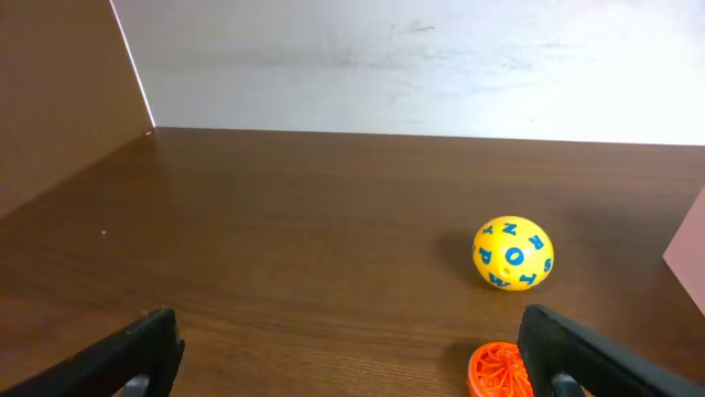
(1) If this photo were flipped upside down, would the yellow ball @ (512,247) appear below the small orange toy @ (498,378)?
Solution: yes
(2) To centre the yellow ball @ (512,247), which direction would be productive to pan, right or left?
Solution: right
